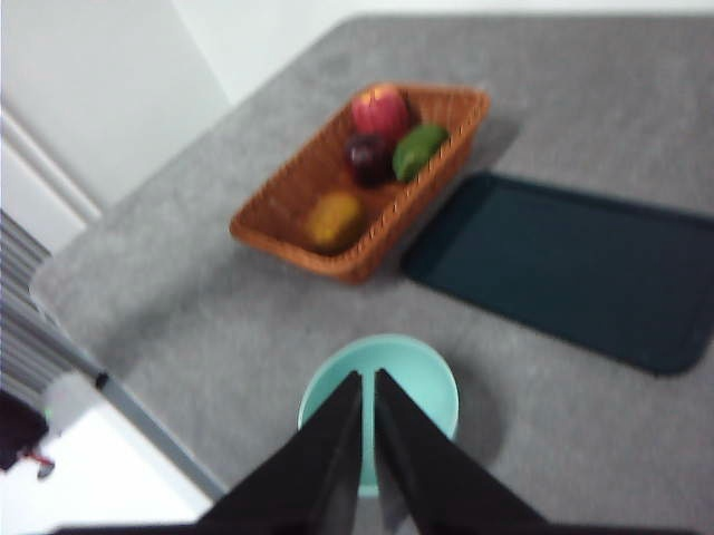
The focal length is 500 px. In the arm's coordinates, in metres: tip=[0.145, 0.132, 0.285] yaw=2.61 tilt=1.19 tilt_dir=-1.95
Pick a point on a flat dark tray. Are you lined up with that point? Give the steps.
Flat dark tray: pixel (562, 268)
Spot straight below the gripper: below the picture
Offset right in the picture ~ 0.090 m
Offset up in the picture ~ 0.254 m
Picture right, in the arm's axes = (cos(yaw), sin(yaw)) = (cos(2.61), sin(2.61)) = (-0.862, 0.507)
Picture up, in the arm's axes = (-sin(yaw), cos(yaw)) = (-0.507, -0.862)
Move = offset right * picture right + offset up * picture up = 0.090 * (-0.862, 0.507) + 0.254 * (-0.507, -0.862) = (-0.206, -0.173) m
Target = tip + move = (0.145, 0.132) + (-0.206, -0.173) = (-0.061, -0.041) m
Length of the move = sqrt((-0.206)**2 + (-0.173)**2) = 0.269 m
Lined up (within 0.02 m)? 0.269 >= 0.02, so no
